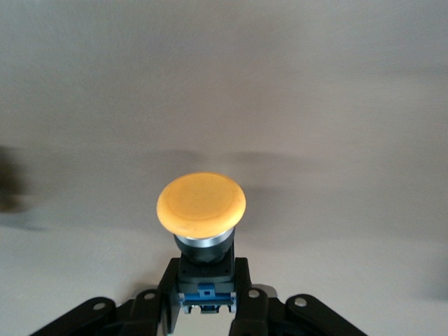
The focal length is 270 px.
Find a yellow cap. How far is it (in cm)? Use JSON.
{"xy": [201, 206], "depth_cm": 11.2}
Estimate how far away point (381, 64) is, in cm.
12.5
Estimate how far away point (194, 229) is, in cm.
10.6
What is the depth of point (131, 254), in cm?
21.5
